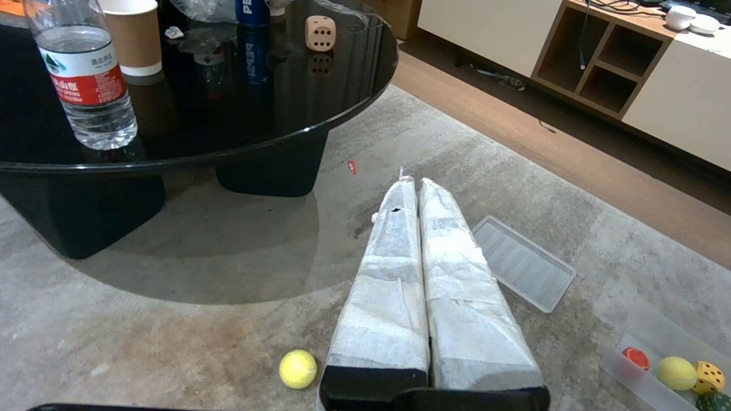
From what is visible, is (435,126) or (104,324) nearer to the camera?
(104,324)

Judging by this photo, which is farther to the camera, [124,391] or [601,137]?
[601,137]

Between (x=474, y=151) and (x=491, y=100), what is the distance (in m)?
0.425

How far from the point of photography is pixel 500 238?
1.091 metres

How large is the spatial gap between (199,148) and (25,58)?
0.355 m

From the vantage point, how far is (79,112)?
45.2 cm

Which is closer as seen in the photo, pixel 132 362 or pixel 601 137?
pixel 132 362

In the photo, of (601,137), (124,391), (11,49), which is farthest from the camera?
(601,137)

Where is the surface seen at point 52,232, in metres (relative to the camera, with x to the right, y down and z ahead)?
(-0.590, 0.051, 0.786)

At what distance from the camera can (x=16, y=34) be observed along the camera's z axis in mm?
682

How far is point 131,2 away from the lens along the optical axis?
1.916 feet

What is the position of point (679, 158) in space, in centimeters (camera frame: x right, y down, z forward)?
(122.1, -18.2, 155.0)

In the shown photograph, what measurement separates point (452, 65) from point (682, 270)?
1.256 m

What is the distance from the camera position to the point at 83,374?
0.714m

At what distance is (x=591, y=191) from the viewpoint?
1.330m

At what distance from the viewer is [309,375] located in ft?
2.344

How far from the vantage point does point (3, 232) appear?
0.910 m

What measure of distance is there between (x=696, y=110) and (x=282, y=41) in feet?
4.446

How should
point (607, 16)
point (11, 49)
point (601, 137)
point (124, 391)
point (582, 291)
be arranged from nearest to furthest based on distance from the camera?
point (11, 49), point (124, 391), point (582, 291), point (607, 16), point (601, 137)

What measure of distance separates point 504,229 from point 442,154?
359 millimetres

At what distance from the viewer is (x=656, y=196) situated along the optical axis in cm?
136.1

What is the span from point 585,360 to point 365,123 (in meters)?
0.961

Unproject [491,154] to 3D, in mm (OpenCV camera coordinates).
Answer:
(434, -175, 1398)
